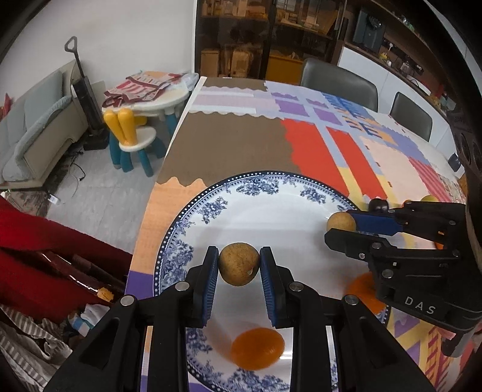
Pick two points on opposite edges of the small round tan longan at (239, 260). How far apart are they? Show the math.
Real span ≈ 2.8 cm
Edges: (239, 242), (239, 286)
Span in pixels = 286 − 242 = 44 px
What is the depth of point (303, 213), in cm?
17.9
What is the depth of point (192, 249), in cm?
14.1
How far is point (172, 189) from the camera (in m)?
0.184
